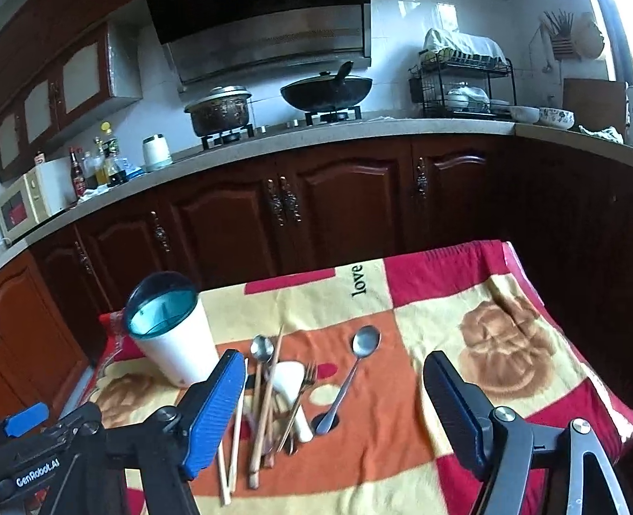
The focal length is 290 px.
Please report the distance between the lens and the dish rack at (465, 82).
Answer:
about 41 inches
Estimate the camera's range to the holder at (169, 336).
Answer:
about 13 inches
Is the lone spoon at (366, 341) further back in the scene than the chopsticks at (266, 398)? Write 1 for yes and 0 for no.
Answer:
1
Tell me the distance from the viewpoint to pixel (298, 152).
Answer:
about 31 inches
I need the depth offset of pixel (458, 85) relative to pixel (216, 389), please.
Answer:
about 35 inches
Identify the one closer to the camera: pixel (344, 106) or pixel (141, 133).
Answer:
pixel (344, 106)
